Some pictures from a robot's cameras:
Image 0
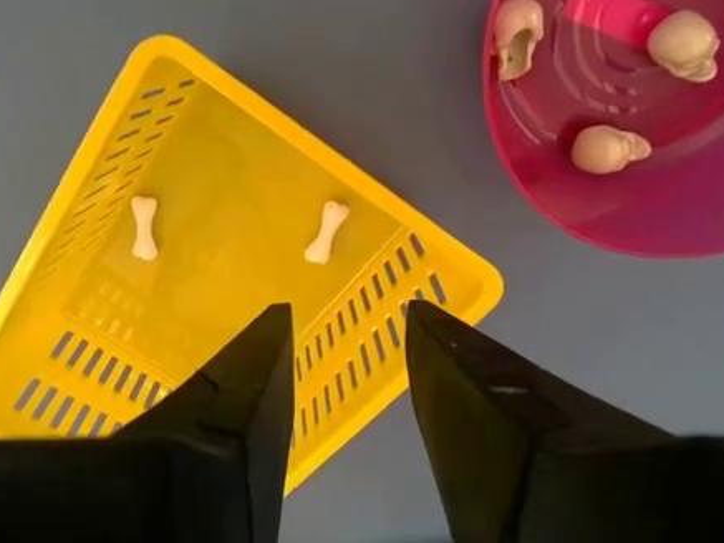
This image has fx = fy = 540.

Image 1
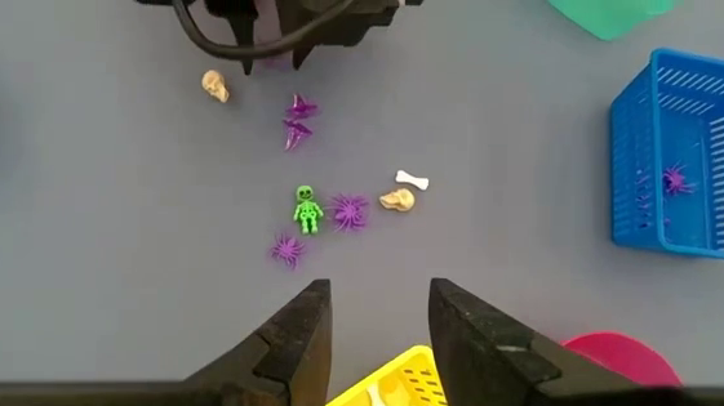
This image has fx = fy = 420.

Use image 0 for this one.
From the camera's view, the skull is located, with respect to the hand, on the right.
